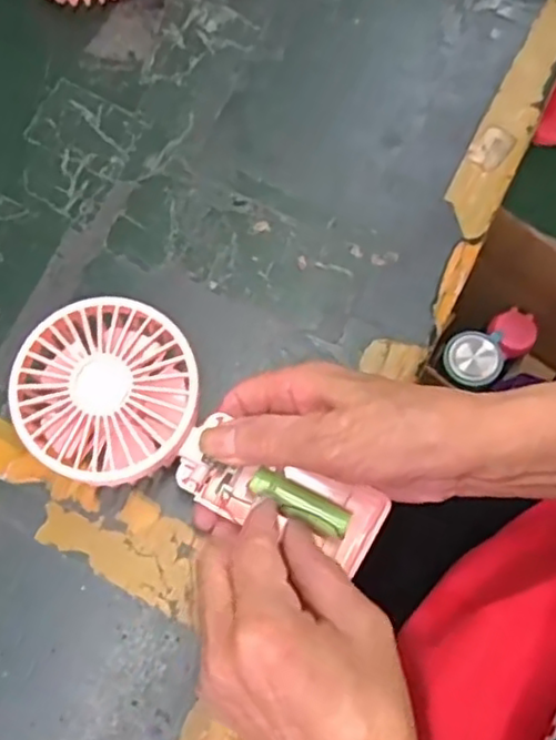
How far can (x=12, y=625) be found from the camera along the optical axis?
1.076 ft

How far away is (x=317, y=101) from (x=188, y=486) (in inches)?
9.47

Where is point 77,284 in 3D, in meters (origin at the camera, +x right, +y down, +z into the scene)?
(-0.110, -0.045, 0.386)

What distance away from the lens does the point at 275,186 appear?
41.8cm

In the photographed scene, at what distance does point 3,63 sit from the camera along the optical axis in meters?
0.433

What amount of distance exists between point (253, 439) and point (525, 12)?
320 mm

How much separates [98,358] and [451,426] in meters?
0.159

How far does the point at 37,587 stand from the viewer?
334 mm

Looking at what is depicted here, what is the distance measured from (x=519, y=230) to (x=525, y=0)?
42.8 centimetres

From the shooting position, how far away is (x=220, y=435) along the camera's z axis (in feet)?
1.066

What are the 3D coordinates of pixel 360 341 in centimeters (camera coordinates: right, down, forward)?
(4.2, -1.3, 39.6)

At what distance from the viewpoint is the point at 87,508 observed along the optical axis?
0.351 meters

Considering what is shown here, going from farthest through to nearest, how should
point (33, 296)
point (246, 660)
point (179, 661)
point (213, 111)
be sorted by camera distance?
point (213, 111) > point (33, 296) > point (179, 661) > point (246, 660)

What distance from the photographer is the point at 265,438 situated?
0.310 metres

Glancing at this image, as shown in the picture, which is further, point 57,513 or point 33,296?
point 33,296

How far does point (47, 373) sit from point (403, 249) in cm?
20.5

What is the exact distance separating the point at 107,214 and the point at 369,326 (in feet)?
0.517

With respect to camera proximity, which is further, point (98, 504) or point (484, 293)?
point (484, 293)

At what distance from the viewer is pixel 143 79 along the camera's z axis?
1.422ft

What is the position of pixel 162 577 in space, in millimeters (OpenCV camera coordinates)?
(-58, 104, 343)

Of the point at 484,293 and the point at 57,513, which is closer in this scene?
the point at 57,513

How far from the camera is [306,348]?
391 millimetres

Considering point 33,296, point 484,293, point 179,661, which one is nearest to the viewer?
point 179,661
